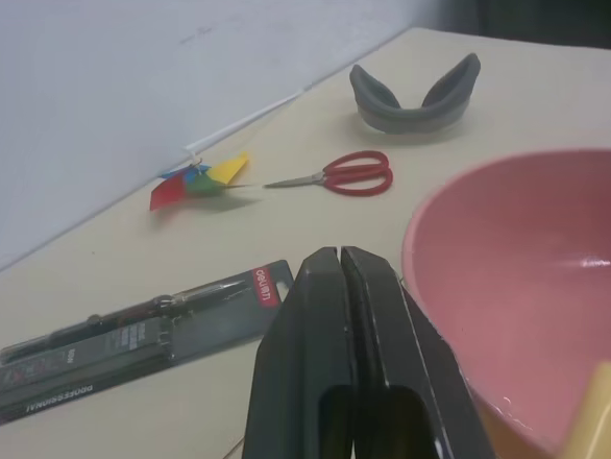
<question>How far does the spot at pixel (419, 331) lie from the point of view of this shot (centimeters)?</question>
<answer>7 cm.</answer>
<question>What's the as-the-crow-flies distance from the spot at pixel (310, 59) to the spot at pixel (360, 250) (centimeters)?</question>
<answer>65 cm.</answer>
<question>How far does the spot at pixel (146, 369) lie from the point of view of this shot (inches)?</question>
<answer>11 in.</answer>
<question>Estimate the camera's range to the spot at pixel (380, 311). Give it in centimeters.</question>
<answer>7 cm.</answer>
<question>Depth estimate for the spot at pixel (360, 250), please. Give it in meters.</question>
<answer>0.09 m.</answer>
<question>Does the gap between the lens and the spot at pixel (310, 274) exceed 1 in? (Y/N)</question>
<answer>Y.</answer>
